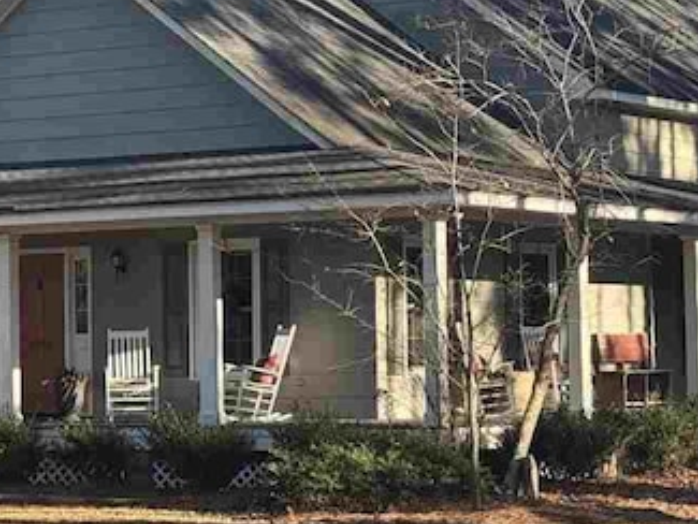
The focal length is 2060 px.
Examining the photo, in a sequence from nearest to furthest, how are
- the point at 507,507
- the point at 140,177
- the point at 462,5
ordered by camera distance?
the point at 507,507
the point at 140,177
the point at 462,5

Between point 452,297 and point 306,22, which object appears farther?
point 306,22

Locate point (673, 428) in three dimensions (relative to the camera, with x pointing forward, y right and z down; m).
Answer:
(20.19, 3.16, 1.62)

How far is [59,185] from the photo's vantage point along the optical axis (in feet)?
69.5

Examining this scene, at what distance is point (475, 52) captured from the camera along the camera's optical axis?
24013 mm

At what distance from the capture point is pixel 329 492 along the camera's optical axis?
17691mm

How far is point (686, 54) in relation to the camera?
28.9 metres

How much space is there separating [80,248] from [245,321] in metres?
2.30

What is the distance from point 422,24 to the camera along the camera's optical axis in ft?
83.1

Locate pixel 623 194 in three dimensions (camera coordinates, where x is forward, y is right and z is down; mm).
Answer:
(21132, 2811, -694)

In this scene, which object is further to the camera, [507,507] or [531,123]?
[531,123]

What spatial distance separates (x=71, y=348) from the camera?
23092 millimetres

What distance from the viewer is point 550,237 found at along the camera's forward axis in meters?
24.1

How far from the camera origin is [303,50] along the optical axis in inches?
913

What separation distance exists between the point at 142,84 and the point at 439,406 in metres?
6.17

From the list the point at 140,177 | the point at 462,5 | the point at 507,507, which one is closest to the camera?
the point at 507,507

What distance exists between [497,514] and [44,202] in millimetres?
5687

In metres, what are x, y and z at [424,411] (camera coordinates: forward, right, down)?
(21.85, 0.79, 1.58)

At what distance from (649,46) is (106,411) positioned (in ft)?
29.6

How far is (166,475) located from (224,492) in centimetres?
72

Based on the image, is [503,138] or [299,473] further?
[503,138]

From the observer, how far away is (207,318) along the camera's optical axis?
19.4 m

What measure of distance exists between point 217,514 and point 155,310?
16.8 ft
